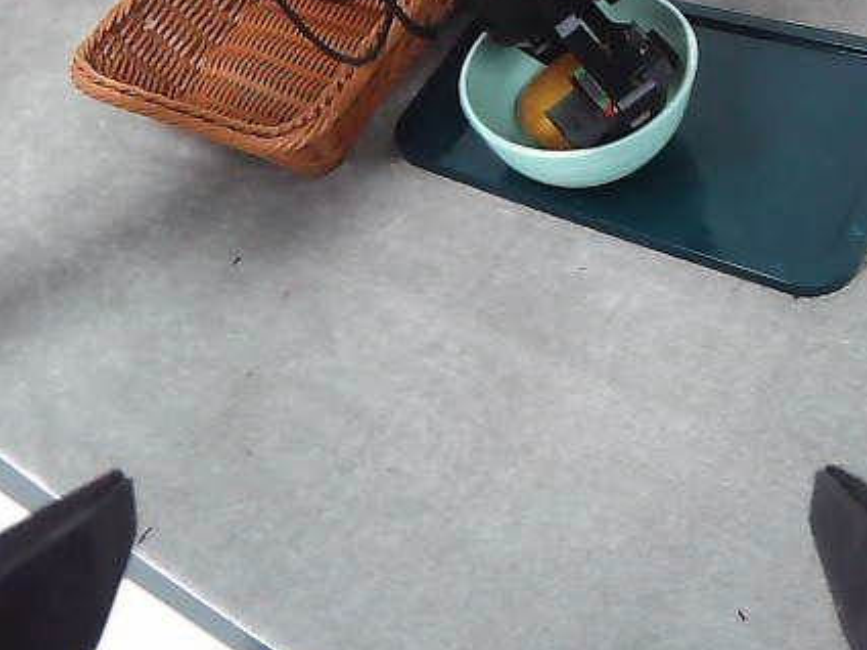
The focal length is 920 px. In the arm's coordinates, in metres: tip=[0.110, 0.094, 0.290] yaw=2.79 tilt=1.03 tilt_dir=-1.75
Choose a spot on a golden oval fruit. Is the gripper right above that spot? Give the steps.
Golden oval fruit: pixel (538, 105)
Where the gripper would land: below the picture
Error right in the picture ≈ -0.027 m
Error up in the picture ≈ 0.306 m
Picture right, in the arm's axes = (cos(yaw), sin(yaw)) = (cos(2.79), sin(2.79)) = (-0.939, 0.344)
Picture up, in the arm's axes = (-sin(yaw), cos(yaw)) = (-0.344, -0.939)
Move = error right * picture right + error up * picture up = -0.027 * (-0.939, 0.344) + 0.306 * (-0.344, -0.939) = (-0.080, -0.297) m
Goal = tip + move = (0.110, 0.094) + (-0.080, -0.297) = (0.030, -0.203) m
Length of the move = sqrt((-0.080)^2 + (-0.297)^2) = 0.308 m
Lined up (within 0.02 m)? 0.308 >= 0.02, so no
